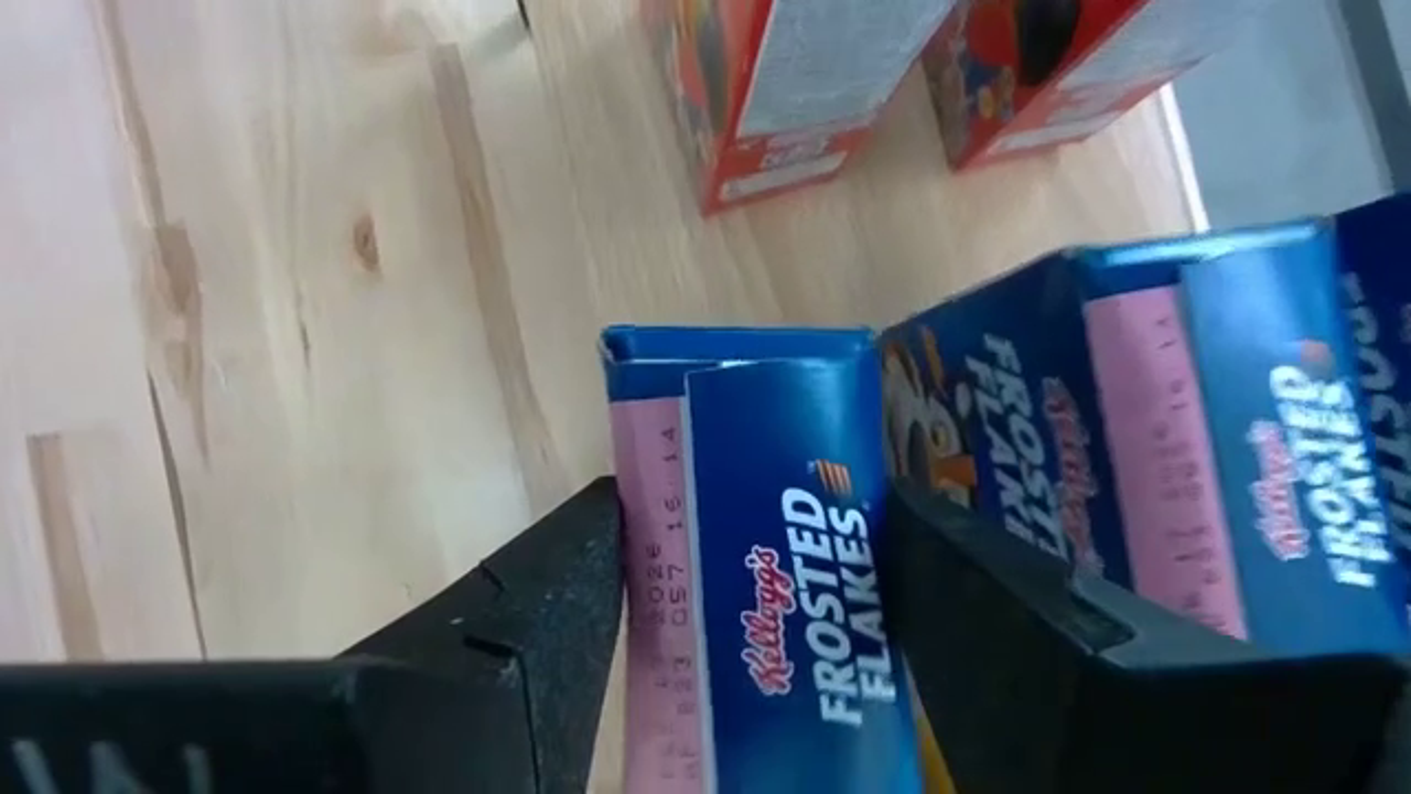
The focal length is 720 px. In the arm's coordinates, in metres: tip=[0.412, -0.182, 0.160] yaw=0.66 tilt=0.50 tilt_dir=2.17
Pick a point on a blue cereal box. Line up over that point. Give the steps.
Blue cereal box: at (766, 673)
Where the gripper would land: (771, 514)
Error right in the image ≈ -0.003 m
Error up in the image ≈ -0.020 m
Image right, in the arm's axes = (cos(yaw), sin(yaw)) = (cos(0.66), sin(0.66)) = (0.790, 0.613)
Image up, in the arm's axes = (-sin(yaw), cos(yaw)) = (-0.613, 0.790)
Move = error right × image right + error up × image up = -0.003 × (0.790, 0.613) + (-0.020) × (-0.613, 0.790) = (0.010, -0.018) m
New position = tip + move = (0.412, -0.182) + (0.010, -0.018) = (0.422, -0.200) m
Distance to move = √(0.010² + (-0.018)²) = 0.021 m
Lined up to begin with (within 0.02 m)? 0.021 ≥ 0.02, so no
